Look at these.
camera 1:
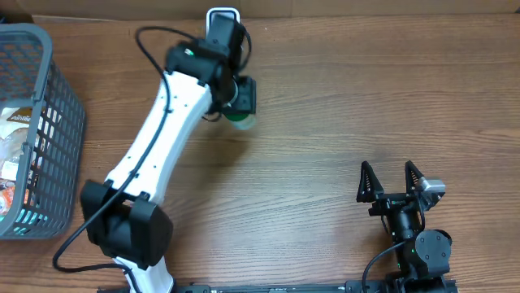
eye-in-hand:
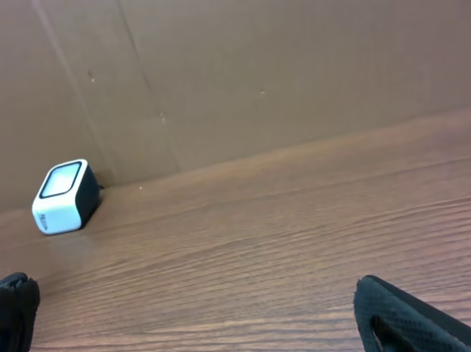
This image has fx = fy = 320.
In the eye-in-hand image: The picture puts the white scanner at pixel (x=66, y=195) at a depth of 55.2 cm.
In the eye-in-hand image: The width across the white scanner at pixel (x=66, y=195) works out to 12.7 cm.
